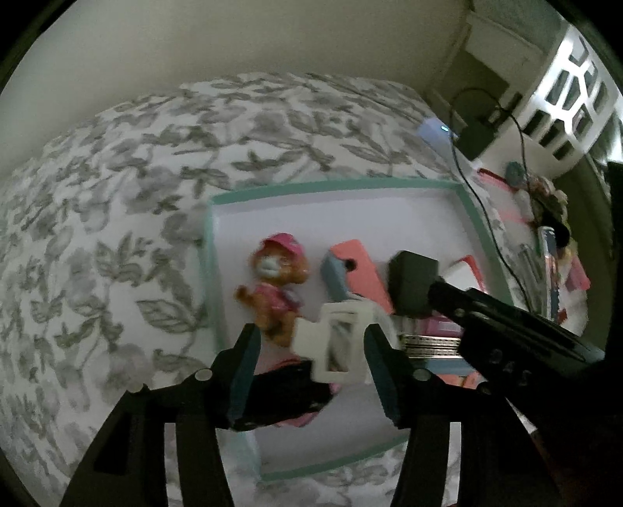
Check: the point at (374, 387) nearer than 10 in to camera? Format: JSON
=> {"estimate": true}
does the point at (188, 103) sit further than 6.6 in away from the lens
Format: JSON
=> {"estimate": true}
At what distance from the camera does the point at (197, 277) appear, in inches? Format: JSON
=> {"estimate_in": 7.7}
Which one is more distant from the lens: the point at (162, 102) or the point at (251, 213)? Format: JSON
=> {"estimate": "point at (162, 102)"}
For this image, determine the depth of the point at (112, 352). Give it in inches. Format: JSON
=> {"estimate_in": 6.1}
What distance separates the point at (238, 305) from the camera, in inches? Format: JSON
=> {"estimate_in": 7.4}
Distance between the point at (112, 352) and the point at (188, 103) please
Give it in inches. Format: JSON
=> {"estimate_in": 14.6}
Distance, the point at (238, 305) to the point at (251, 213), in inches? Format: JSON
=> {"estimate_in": 3.5}
